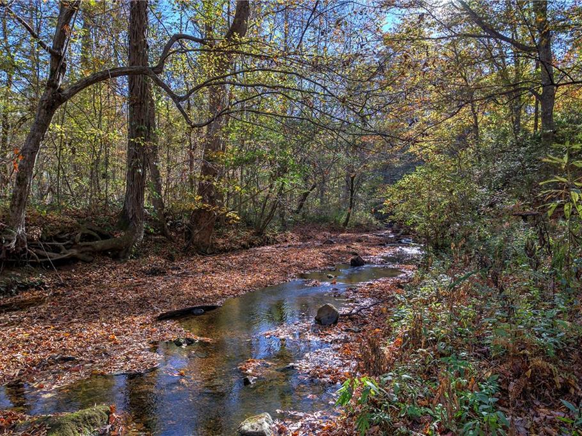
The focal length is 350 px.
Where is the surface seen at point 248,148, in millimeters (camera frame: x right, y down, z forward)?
(-1596, -2628, 13131)

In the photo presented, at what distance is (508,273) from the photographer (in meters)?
5.88

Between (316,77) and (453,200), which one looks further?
(453,200)

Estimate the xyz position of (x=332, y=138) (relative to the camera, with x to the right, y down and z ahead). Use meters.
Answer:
(0.70, -1.36, 5.89)

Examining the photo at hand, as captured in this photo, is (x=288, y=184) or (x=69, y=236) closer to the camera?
(x=69, y=236)

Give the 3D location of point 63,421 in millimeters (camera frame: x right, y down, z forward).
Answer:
(-2278, 2037, 3516)

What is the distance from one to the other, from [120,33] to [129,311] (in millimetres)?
9771

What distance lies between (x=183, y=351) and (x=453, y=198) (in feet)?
26.7

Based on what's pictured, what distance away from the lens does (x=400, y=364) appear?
13.9 feet

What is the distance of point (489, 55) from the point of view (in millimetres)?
10797

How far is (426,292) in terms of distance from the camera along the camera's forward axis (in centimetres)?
667

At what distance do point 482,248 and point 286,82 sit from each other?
16.7 ft

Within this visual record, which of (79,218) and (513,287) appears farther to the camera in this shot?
(79,218)

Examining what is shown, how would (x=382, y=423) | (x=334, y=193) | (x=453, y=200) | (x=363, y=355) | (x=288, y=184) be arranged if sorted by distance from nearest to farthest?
1. (x=382, y=423)
2. (x=363, y=355)
3. (x=453, y=200)
4. (x=288, y=184)
5. (x=334, y=193)

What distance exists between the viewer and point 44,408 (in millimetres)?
4237

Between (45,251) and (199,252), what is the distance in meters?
5.20

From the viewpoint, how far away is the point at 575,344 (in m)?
3.57

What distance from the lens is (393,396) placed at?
3.42 meters

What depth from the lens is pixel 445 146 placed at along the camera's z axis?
6528 millimetres

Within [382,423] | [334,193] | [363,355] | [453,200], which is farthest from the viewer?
[334,193]

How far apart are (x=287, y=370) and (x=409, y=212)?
8.79m

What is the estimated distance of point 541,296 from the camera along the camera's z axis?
4.83m

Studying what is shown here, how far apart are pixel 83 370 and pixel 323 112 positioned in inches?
204
